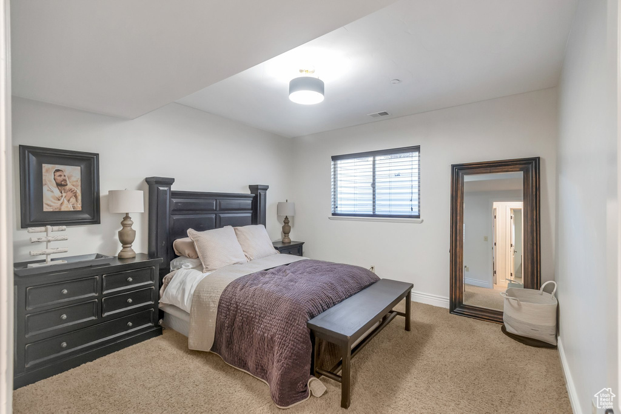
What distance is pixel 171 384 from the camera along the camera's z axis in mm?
2068

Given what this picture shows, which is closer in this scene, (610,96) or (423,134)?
(610,96)

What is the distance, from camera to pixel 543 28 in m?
1.99

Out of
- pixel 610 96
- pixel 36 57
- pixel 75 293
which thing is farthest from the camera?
pixel 75 293

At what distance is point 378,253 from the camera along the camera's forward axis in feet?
13.6

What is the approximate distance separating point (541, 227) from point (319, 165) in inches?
118

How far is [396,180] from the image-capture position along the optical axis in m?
4.06

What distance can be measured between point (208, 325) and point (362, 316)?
1292mm

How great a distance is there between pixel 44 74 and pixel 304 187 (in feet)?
11.5

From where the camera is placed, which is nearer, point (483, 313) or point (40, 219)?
point (40, 219)

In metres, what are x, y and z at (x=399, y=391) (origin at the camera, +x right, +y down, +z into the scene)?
(0.61, 1.28, 2.00)

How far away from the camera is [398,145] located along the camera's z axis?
398 cm

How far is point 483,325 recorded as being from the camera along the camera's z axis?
121 inches

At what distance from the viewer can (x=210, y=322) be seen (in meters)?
2.41

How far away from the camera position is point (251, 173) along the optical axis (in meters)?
4.40

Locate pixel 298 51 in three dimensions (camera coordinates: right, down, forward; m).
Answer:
(-0.10, -1.22, 2.26)

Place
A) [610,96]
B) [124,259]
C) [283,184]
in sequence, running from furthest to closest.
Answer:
[283,184], [124,259], [610,96]

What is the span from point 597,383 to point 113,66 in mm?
3180

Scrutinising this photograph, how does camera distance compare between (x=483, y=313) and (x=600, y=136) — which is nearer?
(x=600, y=136)

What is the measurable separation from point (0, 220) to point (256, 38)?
58.6 inches

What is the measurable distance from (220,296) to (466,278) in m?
2.76

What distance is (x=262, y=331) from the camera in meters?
2.09

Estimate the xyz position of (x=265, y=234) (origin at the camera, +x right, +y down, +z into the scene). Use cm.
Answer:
(-60, 38, 389)
